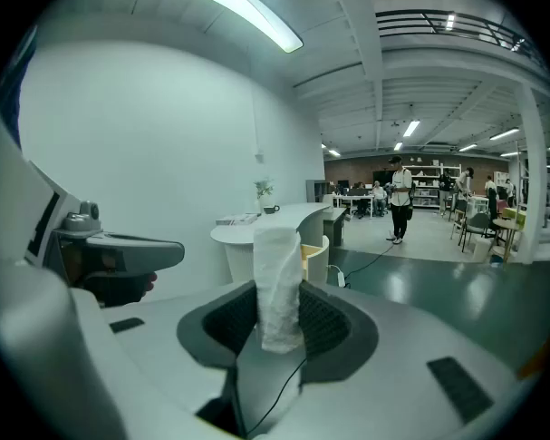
farther from camera (the surface at (358,177) vs the surface at (246,159)): the surface at (358,177)
real distance the surface at (246,159) to the surface at (258,121): 18.5 in
measured depth of the surface at (214,192): 36.2 in
the surface at (305,221) range from camera: 50.0 in
the surface at (324,317) depth estimate: 2.6 in
depth gap the surface at (301,102) vs the surface at (258,121): 25.9 in
